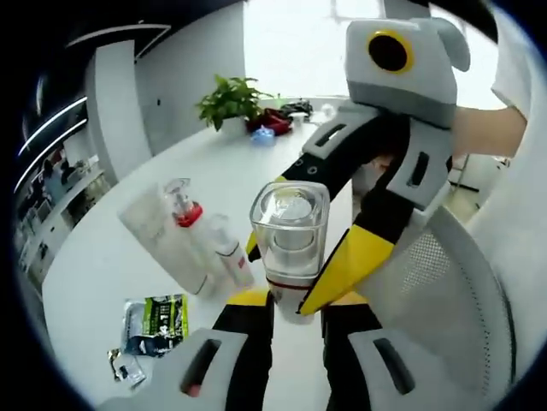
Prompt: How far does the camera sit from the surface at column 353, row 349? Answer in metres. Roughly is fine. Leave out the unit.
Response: 0.05

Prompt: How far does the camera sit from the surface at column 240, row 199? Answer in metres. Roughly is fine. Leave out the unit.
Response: 0.44

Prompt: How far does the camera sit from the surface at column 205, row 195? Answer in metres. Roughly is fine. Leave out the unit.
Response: 0.47

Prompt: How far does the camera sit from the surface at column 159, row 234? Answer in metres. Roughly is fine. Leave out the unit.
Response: 0.15

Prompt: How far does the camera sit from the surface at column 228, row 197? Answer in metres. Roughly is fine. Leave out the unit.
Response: 0.45

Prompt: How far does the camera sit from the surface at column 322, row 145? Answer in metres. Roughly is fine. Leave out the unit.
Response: 0.11

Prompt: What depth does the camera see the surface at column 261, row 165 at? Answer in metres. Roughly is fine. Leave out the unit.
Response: 0.59

